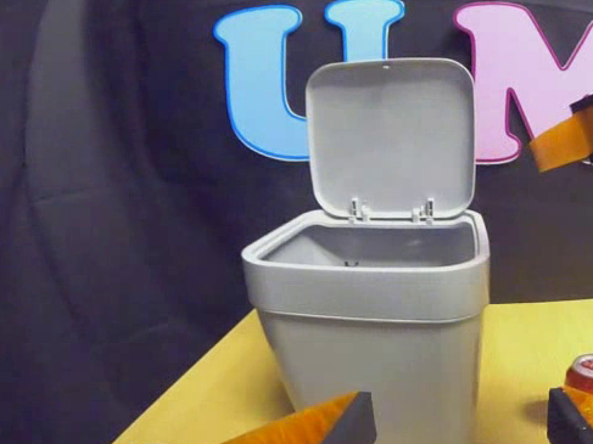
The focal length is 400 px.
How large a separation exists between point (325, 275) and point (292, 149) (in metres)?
0.42

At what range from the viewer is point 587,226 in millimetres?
552

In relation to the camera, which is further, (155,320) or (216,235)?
(155,320)

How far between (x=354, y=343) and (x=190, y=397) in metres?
0.39

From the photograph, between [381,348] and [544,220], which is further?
[544,220]

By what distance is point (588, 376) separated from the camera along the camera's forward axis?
30.5 centimetres

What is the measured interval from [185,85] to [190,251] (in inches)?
14.47

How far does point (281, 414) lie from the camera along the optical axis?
1.606ft

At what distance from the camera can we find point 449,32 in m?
0.52

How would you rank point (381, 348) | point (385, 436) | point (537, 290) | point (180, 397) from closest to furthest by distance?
1. point (381, 348)
2. point (385, 436)
3. point (180, 397)
4. point (537, 290)

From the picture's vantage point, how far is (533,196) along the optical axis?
0.57 metres

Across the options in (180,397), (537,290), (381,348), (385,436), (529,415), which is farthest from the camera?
(537,290)

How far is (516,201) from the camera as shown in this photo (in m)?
0.58

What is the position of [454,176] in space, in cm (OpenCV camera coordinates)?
(17.5, -5.8, 40.4)

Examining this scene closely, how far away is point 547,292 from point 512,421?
37.2 cm

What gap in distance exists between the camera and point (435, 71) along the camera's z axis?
0.37 m

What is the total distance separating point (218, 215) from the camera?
763 millimetres

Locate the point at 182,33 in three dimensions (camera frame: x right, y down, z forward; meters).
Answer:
(-0.259, -0.384, 0.652)

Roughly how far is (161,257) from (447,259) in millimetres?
639

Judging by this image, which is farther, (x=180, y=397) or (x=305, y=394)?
(x=180, y=397)

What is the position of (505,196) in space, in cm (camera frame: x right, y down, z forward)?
(35.2, -5.0, 58.9)

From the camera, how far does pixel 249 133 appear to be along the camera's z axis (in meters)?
0.68

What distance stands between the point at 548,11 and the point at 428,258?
501mm
